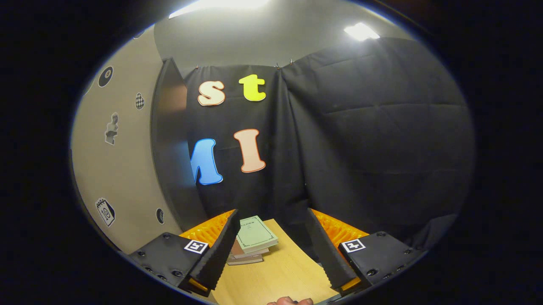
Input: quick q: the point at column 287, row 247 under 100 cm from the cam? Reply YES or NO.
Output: YES.
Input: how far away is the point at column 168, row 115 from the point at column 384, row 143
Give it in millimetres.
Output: Around 852 mm.
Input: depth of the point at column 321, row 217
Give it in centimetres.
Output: Around 11.9 cm.
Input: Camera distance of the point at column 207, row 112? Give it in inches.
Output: Around 30.2 in.
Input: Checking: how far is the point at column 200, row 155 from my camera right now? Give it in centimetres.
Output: Around 72.8 cm.
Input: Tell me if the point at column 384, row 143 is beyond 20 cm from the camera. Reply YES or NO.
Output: YES.
